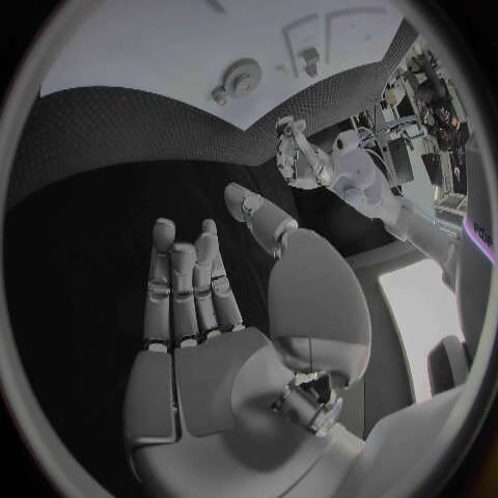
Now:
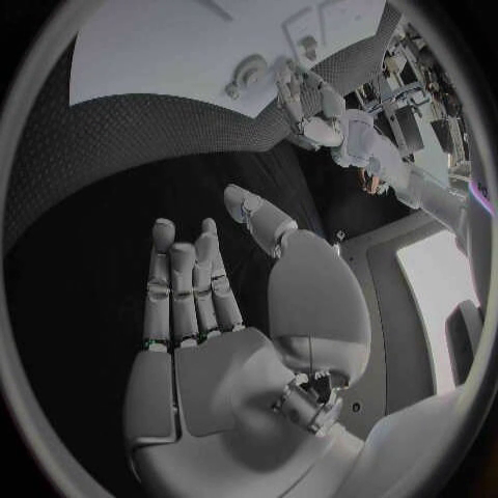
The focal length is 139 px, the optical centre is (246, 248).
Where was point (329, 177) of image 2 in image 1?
[317, 199]
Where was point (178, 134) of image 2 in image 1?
[159, 136]
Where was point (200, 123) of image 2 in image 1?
[184, 128]
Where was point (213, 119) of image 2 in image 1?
[198, 125]
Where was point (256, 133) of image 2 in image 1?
[246, 146]
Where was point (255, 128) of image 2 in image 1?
[245, 141]
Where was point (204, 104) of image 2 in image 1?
[189, 107]
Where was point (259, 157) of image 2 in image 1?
[250, 171]
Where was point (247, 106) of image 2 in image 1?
[237, 116]
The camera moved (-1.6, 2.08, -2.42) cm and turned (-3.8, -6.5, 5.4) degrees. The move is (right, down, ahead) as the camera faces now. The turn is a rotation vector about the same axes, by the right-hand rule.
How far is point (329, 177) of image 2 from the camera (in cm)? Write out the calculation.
Same point in image 1: (317, 199)
Lens distortion: too large to triangulate
Depth by eye ≈ 239.1 cm
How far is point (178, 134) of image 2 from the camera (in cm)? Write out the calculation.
Same point in image 1: (159, 136)
Lens distortion: too large to triangulate
Depth by eye ≈ 21.6 cm
